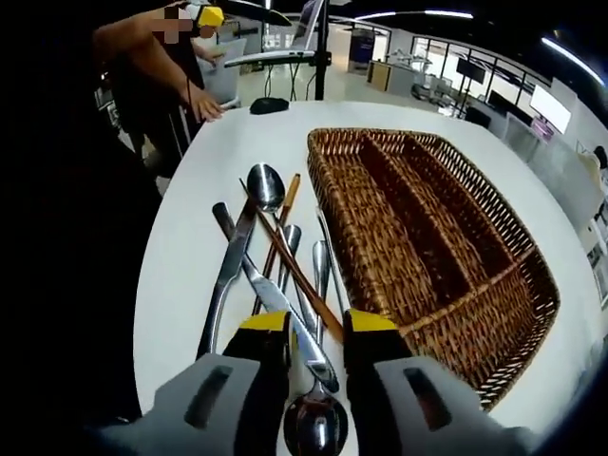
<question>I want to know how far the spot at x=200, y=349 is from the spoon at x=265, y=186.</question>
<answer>Somewhere around 178 millimetres.</answer>
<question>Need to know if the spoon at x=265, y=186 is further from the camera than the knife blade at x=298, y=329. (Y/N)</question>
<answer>Y</answer>
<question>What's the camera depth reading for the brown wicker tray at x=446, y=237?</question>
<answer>Roughly 149 millimetres.</answer>
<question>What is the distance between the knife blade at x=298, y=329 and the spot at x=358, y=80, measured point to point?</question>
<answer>About 6195 millimetres apart.</answer>
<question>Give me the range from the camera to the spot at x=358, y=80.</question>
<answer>Somewhere near 4590 millimetres.</answer>
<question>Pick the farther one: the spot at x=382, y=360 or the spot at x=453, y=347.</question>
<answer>The spot at x=453, y=347 lies farther out.</answer>
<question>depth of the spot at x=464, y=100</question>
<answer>It's roughly 3074 millimetres from the lens.</answer>
